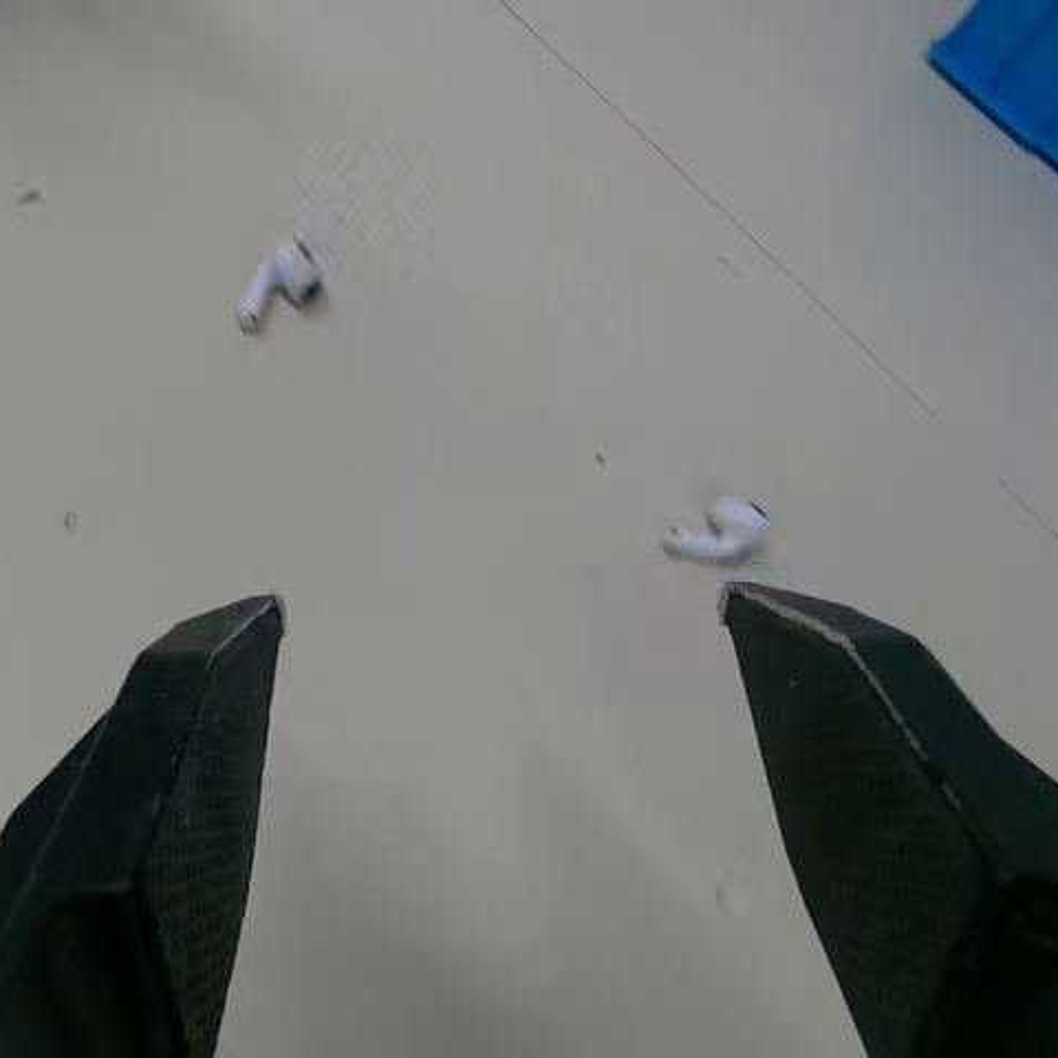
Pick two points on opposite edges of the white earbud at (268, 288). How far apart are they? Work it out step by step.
Physical span ≈ 2.5 cm
Edges: (238, 303), (317, 264)
Span in pixels = √((317 - 238)² + (303 - 264)²) = 88 px
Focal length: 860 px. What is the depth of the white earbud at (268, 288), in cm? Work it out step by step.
Depth = focal length · physical span / span in pixels = 860 · 2.5 / 88 = 24.4 cm
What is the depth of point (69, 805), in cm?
6.3
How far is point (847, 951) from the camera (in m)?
0.073
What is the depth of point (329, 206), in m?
0.273
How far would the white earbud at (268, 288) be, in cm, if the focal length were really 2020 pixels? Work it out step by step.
Depth = focal length · physical span / span in pixels = 2020 · 2.5 / 88 = 57.4 cm
